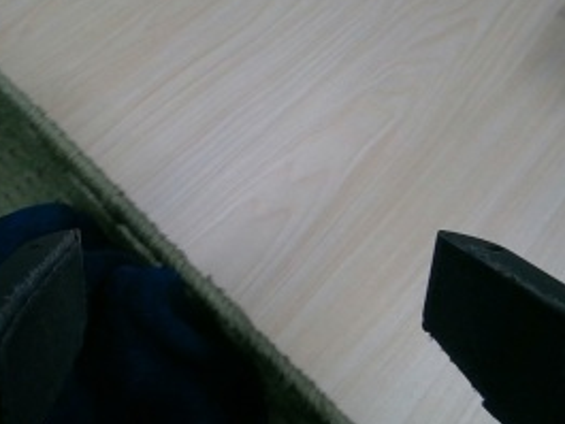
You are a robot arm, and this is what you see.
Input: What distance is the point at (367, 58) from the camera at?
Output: 37.6 cm.
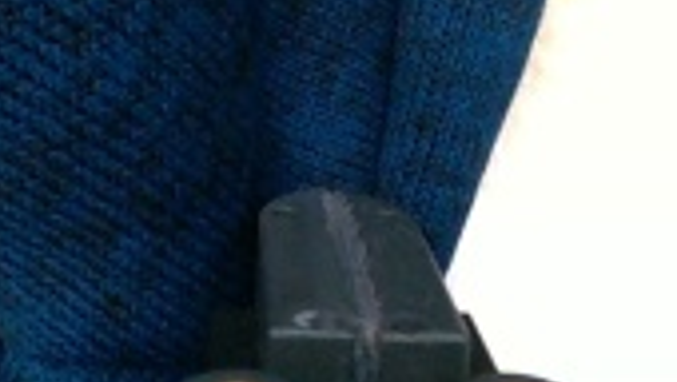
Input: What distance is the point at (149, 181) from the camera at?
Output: 11.0 cm.
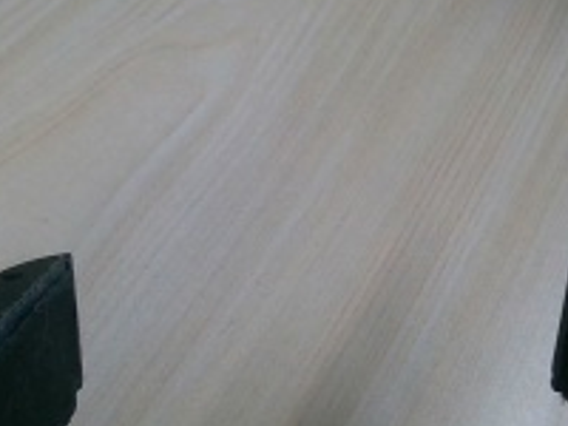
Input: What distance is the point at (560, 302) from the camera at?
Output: 16.6 cm.
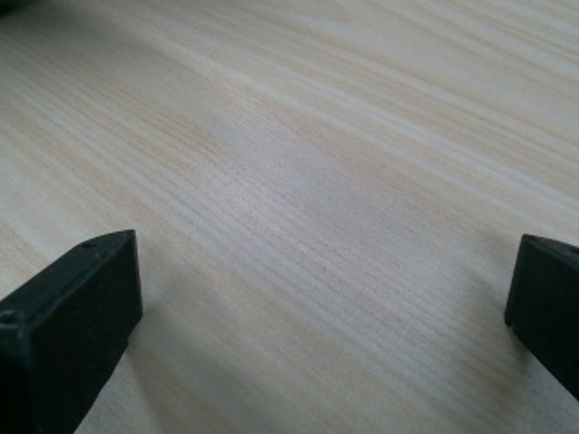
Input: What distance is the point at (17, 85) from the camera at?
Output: 13.4 cm.
